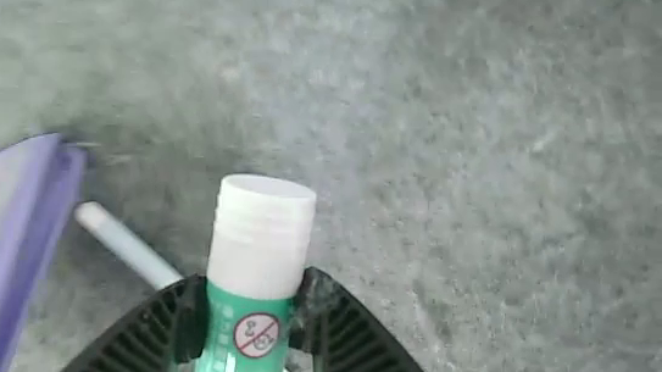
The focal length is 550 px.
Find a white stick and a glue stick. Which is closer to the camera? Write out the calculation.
White stick: at (94, 218), depth ≈ 29.0 cm
Glue stick: at (265, 214), depth ≈ 11.3 cm
Comparison: 11.3 < 29.0
Closer to the camera: glue stick
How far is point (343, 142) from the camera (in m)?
0.264
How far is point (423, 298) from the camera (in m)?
0.264
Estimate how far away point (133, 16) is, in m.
0.276
